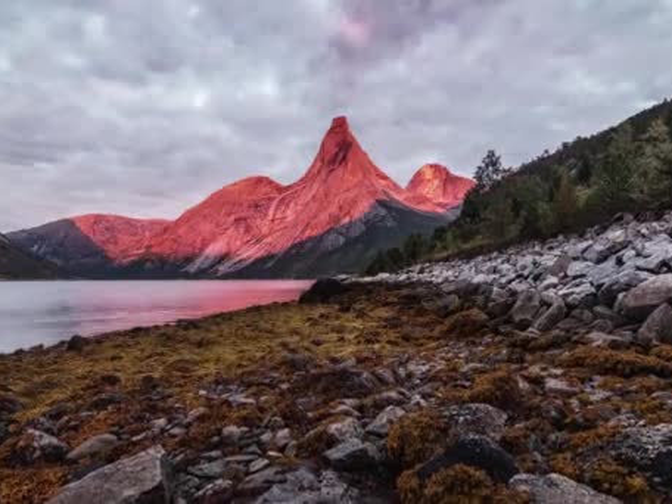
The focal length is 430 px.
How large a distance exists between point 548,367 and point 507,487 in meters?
5.18

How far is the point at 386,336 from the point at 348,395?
9390 mm

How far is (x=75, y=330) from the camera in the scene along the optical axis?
35.2 m

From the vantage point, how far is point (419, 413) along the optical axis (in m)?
5.58

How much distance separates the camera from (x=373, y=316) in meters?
24.9

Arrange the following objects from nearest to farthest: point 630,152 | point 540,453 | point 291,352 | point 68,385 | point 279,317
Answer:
1. point 540,453
2. point 68,385
3. point 291,352
4. point 279,317
5. point 630,152

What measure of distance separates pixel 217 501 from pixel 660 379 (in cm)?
655

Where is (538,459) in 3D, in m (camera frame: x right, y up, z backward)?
(2.06, -2.11, -4.53)

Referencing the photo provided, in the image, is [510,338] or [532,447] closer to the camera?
[532,447]

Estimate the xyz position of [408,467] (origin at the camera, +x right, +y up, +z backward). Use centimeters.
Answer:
(78, -234, -475)

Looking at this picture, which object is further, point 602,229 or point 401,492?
point 602,229

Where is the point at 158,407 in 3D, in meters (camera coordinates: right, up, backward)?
(-3.42, -2.99, -8.21)

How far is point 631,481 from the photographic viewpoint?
381cm

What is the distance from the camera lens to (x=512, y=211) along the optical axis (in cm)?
7773

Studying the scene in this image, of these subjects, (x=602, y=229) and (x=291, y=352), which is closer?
(x=291, y=352)

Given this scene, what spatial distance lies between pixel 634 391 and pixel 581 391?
0.67m

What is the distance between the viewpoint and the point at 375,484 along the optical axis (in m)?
4.58

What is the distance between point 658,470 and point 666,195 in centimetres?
3633

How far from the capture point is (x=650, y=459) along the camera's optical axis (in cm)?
403

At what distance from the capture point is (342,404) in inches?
274

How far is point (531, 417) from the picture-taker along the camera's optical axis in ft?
18.5

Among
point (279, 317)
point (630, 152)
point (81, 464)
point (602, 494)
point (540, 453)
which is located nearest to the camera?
point (602, 494)

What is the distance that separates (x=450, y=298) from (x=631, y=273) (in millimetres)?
10260
